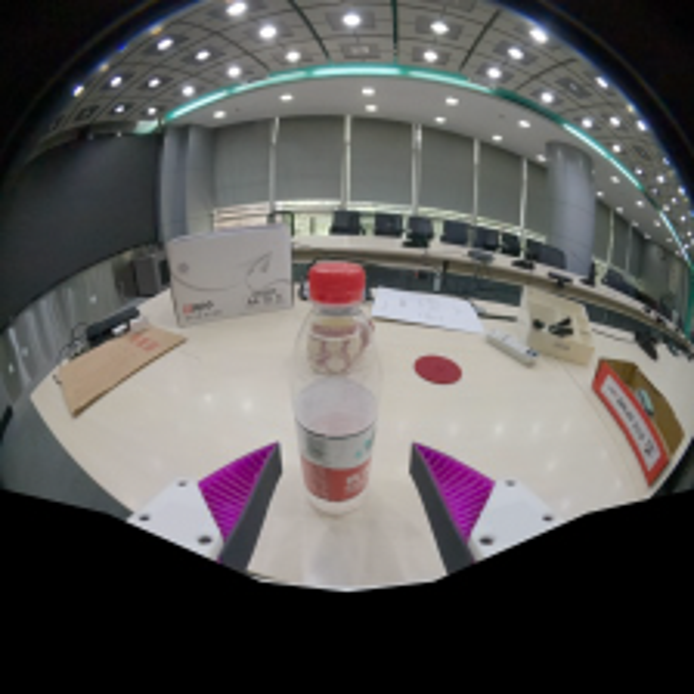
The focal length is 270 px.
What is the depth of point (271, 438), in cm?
31.6
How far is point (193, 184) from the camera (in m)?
3.57
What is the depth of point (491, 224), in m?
4.82
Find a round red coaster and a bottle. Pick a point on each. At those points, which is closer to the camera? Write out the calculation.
Round red coaster: at (435, 370), depth ≈ 46.7 cm
Bottle: at (336, 373), depth ≈ 15.7 cm
Compare the depths: 15.7 < 46.7
Closer to the camera: bottle
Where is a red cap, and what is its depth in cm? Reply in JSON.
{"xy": [329, 283], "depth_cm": 14.2}
